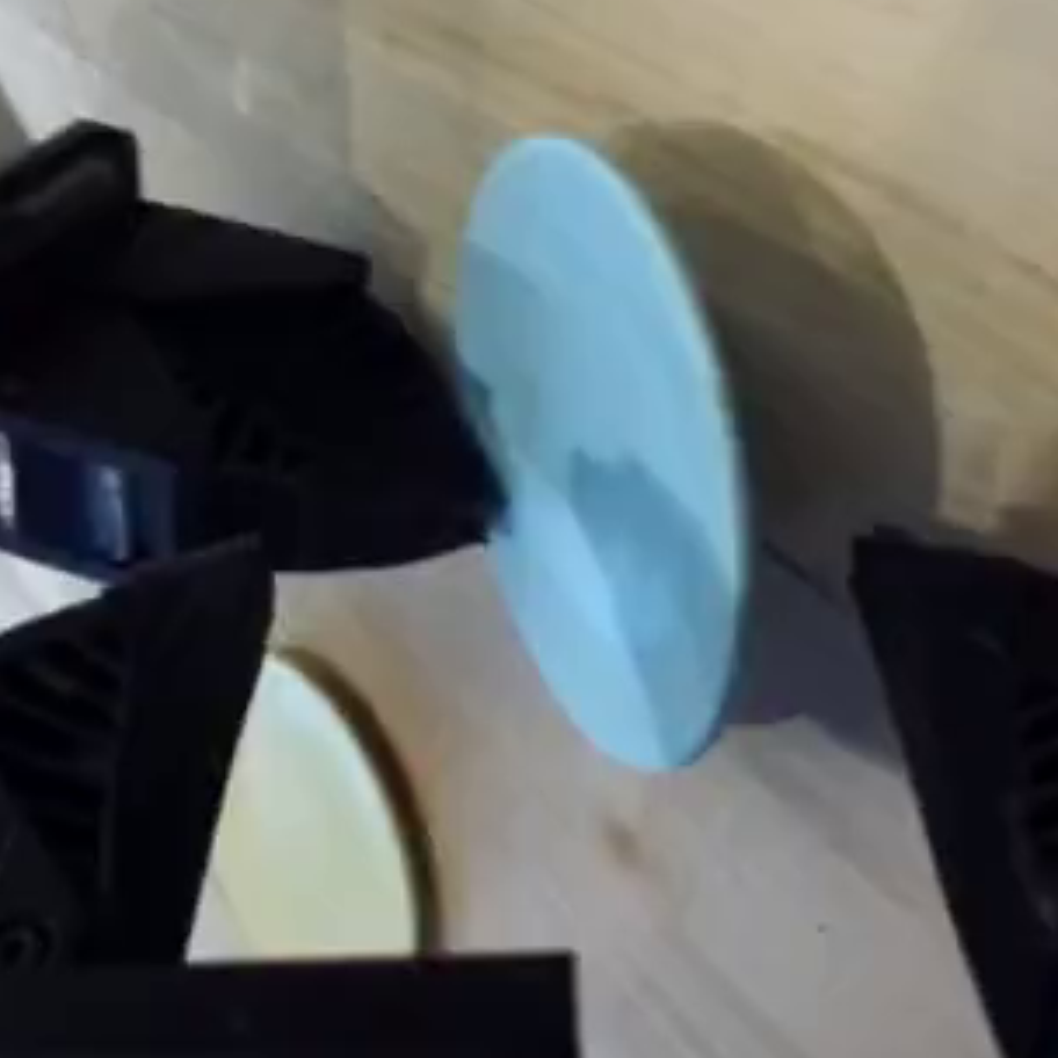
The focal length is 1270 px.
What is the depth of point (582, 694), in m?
0.248
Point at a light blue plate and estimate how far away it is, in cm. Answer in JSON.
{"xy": [582, 332], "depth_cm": 22.0}
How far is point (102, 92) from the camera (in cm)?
39.3
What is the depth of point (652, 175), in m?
0.236
